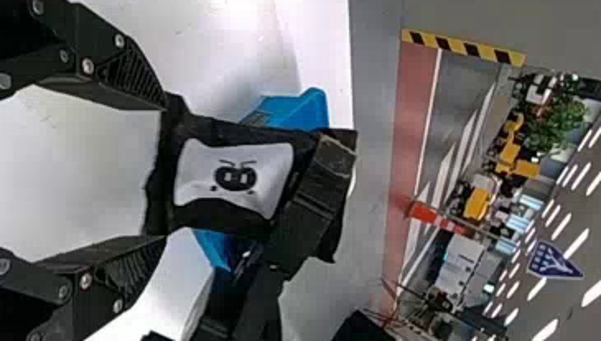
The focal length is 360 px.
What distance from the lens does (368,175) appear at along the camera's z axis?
10.551 feet

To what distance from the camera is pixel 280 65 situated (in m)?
0.483

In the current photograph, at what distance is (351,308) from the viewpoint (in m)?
4.666

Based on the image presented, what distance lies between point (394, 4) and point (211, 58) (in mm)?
2289

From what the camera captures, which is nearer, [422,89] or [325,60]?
[325,60]

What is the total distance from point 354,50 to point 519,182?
824.7 centimetres

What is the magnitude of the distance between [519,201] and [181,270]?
982.1 cm

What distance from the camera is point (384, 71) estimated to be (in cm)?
262.9

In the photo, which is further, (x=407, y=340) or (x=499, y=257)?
(x=499, y=257)

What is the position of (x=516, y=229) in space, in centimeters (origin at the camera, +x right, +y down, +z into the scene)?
(495.4, 137.0, 838.3)

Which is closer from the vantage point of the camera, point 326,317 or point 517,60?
point 517,60

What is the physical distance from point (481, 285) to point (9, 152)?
8.602 meters

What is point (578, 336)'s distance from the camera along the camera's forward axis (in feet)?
16.315

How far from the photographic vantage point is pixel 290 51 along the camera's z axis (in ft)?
1.608

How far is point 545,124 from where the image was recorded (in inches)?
347.66

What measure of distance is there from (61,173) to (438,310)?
7.699 m

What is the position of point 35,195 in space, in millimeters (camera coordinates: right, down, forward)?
(-225, 21, 289)

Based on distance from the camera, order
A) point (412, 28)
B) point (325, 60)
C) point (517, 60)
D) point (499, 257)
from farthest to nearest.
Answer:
point (499, 257) → point (412, 28) → point (517, 60) → point (325, 60)

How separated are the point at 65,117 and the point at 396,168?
145.09 inches

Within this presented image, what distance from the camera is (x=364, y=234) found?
12.473 ft

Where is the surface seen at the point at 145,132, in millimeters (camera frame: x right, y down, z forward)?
(-158, -39, 355)

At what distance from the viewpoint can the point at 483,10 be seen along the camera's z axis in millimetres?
2158

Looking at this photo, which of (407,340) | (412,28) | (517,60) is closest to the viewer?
(517,60)
